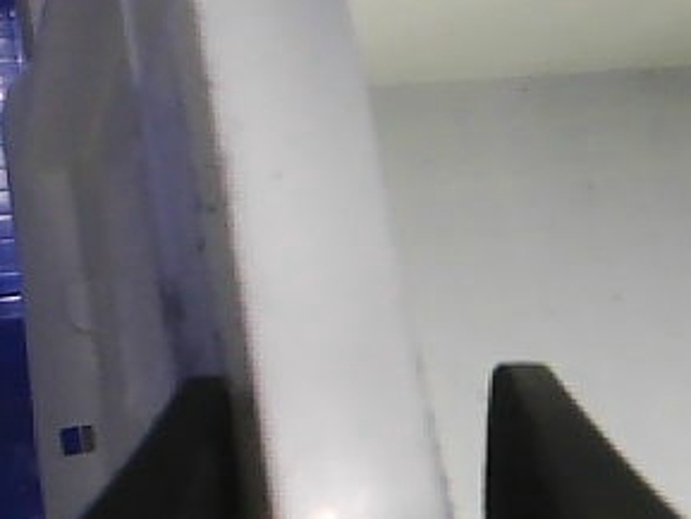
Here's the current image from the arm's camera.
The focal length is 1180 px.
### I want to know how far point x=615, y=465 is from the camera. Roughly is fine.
10 centimeters

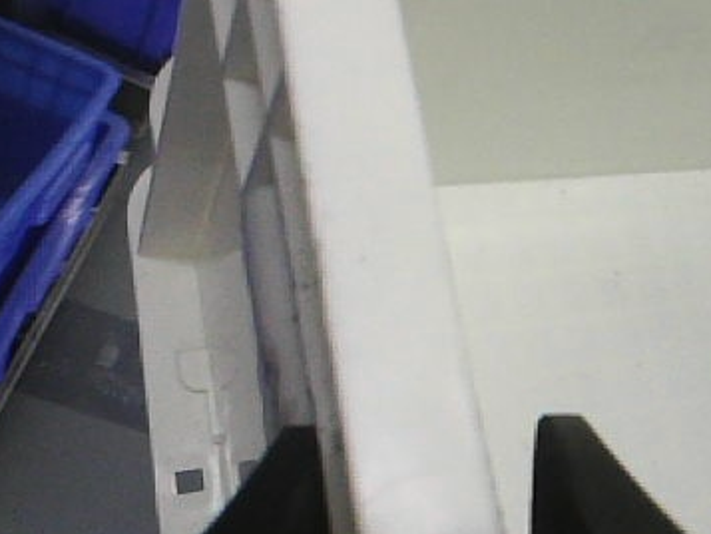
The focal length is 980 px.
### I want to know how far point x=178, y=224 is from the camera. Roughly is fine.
36 centimeters

